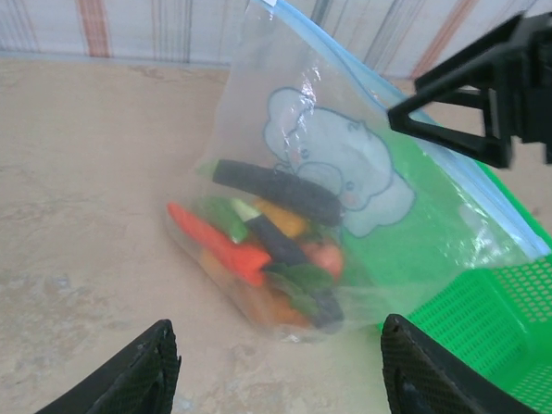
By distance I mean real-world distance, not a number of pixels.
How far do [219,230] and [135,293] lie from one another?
12.4cm

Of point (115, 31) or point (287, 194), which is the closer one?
point (287, 194)

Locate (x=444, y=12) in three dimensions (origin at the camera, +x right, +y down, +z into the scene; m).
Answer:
(0.301, -0.348, 0.644)

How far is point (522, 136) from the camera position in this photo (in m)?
0.195

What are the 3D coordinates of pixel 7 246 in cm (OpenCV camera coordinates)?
(-28.9, 4.3, 38.2)

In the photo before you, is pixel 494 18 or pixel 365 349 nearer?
pixel 365 349

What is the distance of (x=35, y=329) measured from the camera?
1.146 feet

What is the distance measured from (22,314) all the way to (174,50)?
0.453 meters

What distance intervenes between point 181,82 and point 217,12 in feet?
0.402

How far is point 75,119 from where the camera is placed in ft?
1.595

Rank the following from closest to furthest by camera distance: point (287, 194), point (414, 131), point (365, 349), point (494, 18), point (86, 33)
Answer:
point (414, 131)
point (287, 194)
point (365, 349)
point (86, 33)
point (494, 18)

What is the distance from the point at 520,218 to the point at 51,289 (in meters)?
0.434

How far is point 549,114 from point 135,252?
392mm

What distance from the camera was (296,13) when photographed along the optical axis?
0.285 metres

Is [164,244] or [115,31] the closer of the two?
[164,244]

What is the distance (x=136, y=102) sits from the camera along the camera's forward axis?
0.529 meters

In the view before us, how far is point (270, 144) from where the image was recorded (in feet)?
1.130

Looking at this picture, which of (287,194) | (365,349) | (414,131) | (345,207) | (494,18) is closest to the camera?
(414,131)

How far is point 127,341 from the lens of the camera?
0.365 meters

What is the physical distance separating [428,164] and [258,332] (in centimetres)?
25.3

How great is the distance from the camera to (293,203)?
0.356 meters

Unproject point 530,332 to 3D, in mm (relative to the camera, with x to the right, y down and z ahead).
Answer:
(341, 167, 479)

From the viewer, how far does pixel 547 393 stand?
0.394 metres
